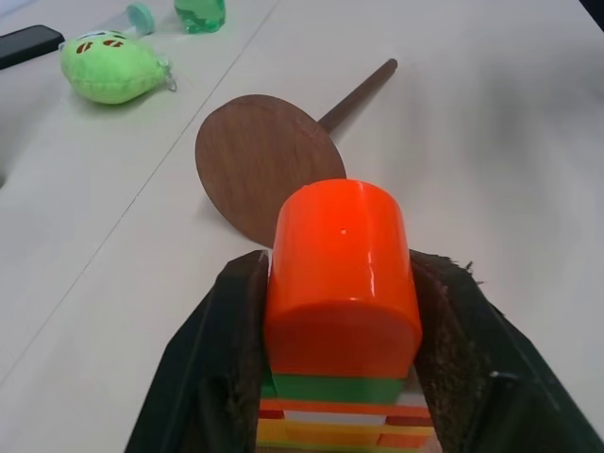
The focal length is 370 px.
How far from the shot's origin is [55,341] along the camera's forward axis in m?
0.200

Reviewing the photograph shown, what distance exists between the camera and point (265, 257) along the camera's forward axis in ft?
0.305

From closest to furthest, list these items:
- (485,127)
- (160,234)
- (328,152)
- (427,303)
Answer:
(427,303) < (328,152) < (160,234) < (485,127)

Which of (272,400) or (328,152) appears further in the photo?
(328,152)

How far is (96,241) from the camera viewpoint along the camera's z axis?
0.807 ft

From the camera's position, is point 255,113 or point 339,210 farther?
point 255,113

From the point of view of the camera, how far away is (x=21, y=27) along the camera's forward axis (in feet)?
1.669

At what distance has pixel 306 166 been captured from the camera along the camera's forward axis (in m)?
0.178

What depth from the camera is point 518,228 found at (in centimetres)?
22.8

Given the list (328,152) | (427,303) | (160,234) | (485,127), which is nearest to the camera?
(427,303)

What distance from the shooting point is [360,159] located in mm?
279

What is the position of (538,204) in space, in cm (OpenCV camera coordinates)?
(15.2, -1.6, 24.0)

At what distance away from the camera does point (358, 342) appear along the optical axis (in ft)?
0.253

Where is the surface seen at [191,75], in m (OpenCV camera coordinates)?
(-0.116, -0.160, 0.387)

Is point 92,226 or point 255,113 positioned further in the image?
point 92,226

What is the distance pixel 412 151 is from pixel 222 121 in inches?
6.18

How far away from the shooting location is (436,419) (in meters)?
0.074

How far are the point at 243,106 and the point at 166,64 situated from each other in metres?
0.233

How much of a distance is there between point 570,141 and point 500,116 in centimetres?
5.4

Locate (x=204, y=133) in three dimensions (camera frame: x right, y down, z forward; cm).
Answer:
(-5.1, -4.9, 19.2)

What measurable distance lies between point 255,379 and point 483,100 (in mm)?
330

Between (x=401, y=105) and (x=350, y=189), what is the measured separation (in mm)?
261
